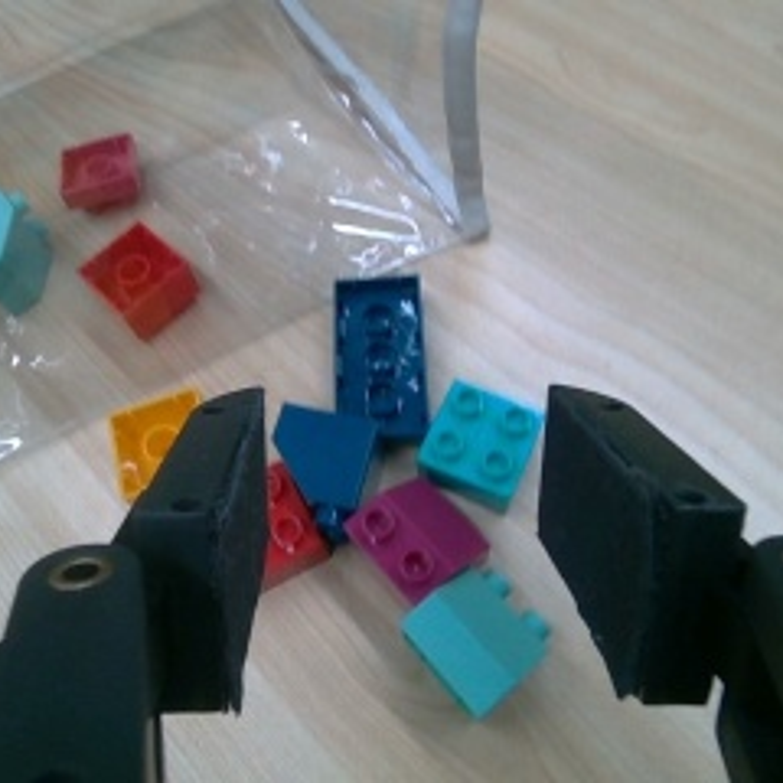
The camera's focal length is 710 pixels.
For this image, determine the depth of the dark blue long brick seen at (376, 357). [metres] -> Somewhere near 0.251 metres.
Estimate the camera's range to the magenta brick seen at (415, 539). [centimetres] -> 20.1 centimetres, roughly.
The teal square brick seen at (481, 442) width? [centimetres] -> Close to 3.1 centimetres.
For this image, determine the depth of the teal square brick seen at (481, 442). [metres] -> 0.222 metres from the camera.
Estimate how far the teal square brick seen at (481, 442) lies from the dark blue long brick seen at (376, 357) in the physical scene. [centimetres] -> That's roughly 5.1 centimetres.
